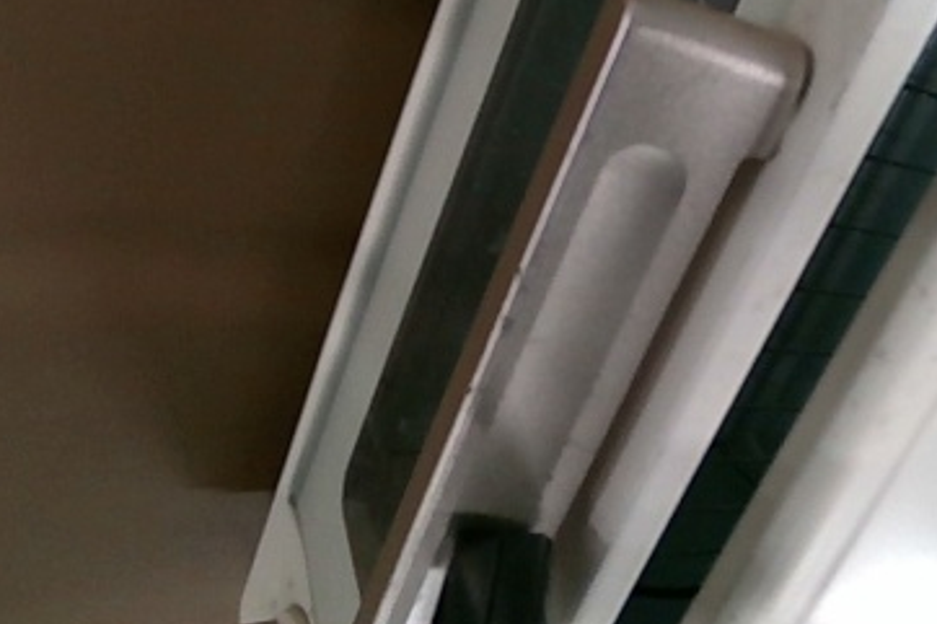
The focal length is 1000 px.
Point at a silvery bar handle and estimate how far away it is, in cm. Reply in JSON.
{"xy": [684, 91], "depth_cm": 12.6}
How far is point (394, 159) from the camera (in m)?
0.29
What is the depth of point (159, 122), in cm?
28.4
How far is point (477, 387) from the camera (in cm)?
13.8
